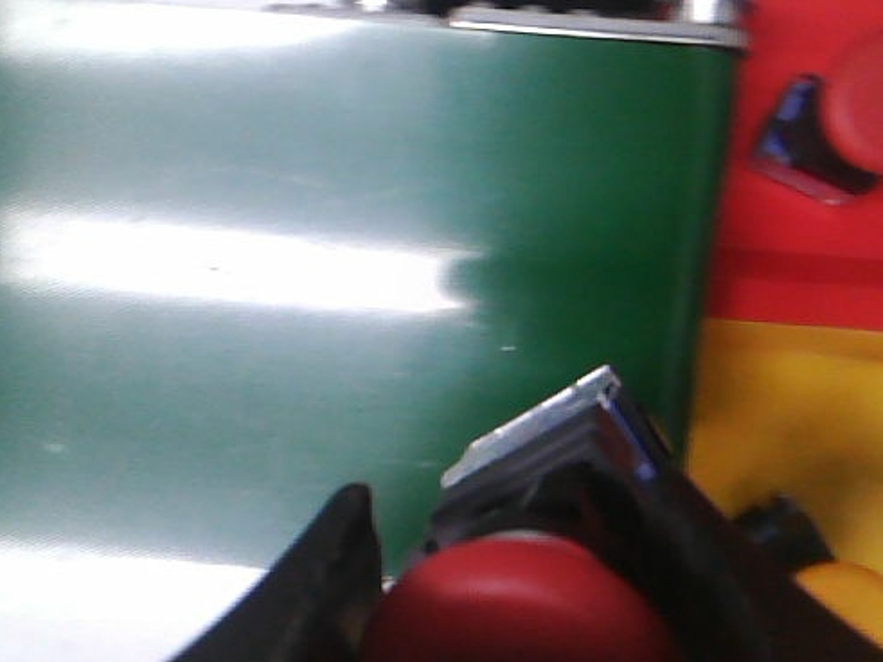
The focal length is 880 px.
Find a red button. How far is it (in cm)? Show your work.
Position in the image: (518, 653)
Edge pixels: (365, 646), (678, 646)
Size in pixels = 678 − 365 = 313 px
Actual size ≈ 3.2 cm
Depth = focal length × actual size / size in pixels = 880 × 3.2 / 313 = 9.0 cm
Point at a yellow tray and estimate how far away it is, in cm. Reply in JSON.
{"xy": [835, 438], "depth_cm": 30.4}
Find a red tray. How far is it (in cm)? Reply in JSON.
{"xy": [867, 256], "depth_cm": 30.1}
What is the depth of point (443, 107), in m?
0.236
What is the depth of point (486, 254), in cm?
23.7
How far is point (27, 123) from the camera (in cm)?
23.9
